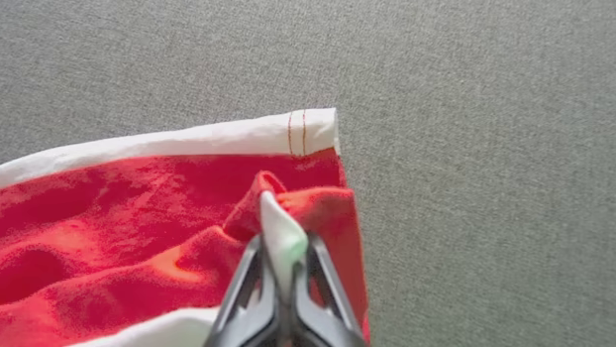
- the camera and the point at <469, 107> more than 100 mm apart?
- Yes.
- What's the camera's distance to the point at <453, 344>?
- 19.2 cm.
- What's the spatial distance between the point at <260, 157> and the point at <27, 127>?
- 11.2 cm.
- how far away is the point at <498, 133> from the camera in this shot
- 22.3 cm.
